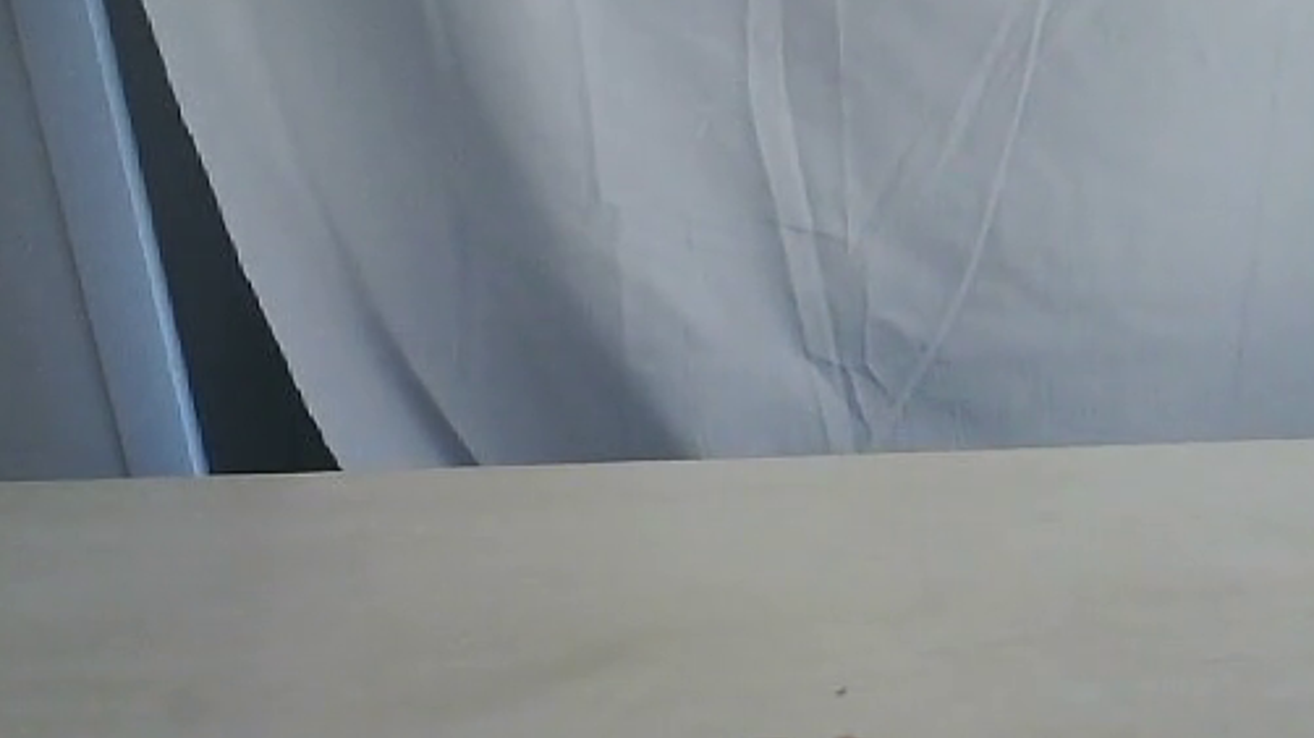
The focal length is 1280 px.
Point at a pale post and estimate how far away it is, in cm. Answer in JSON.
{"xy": [113, 213], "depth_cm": 78.1}
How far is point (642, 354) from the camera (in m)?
0.832
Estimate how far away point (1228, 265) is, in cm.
80.6
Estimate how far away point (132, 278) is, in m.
0.800
